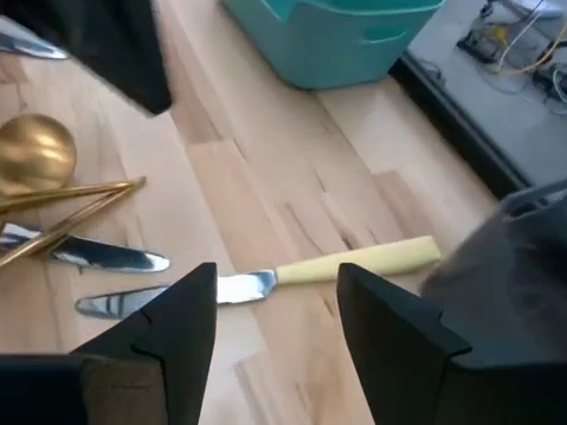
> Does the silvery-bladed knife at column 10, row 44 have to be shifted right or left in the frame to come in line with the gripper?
Right.
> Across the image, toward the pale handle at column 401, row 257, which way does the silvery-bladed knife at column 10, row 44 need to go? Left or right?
Right.
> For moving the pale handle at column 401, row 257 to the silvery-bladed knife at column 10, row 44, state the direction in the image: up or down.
Up.
